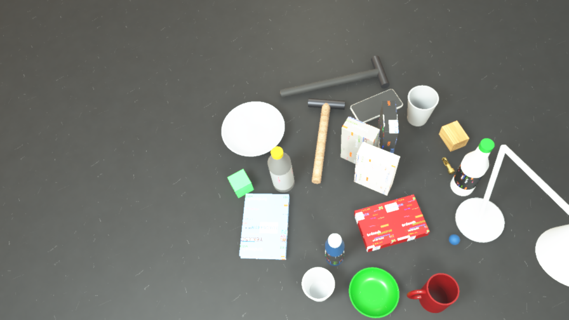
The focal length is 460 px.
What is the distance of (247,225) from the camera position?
122.1 centimetres

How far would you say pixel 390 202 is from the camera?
1203 mm

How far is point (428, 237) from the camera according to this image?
1.183 meters

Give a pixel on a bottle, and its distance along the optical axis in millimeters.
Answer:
(334, 249), 1066 millimeters

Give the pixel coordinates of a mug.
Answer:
(439,291)

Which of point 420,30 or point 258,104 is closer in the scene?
point 258,104

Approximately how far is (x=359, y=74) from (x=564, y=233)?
762 millimetres

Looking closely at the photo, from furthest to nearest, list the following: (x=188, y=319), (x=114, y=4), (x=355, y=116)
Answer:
(x=114, y=4)
(x=355, y=116)
(x=188, y=319)

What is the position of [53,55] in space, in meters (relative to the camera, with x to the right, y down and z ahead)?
(-0.811, -0.366, 1.600)

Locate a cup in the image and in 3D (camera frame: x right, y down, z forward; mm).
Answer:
(318, 284), at (86, 313, 1150)

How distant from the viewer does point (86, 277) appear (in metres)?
1.218

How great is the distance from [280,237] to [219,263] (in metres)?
0.175

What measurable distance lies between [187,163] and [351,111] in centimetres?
51.4

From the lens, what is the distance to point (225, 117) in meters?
1.349

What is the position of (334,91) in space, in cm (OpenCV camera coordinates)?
(15.7, -21.4, 141.9)

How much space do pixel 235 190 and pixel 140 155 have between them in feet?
1.135

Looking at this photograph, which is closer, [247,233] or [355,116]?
[247,233]

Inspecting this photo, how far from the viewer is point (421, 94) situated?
129.9 cm

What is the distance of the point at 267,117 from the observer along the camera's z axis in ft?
4.515

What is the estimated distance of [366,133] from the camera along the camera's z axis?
1153 mm
